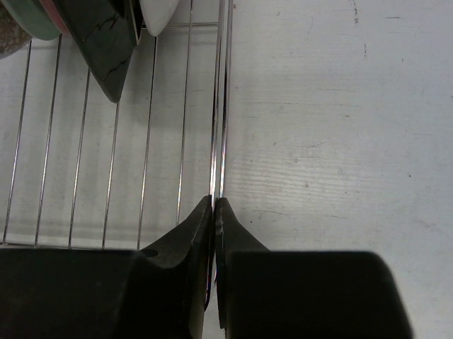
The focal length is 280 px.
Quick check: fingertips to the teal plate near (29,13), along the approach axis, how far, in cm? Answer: It's 10.4 centimeters.
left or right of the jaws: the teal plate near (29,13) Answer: Pretty sure it's left.
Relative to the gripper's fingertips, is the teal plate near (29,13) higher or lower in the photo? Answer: In the photo, the teal plate near (29,13) appears higher than the gripper's fingertips.
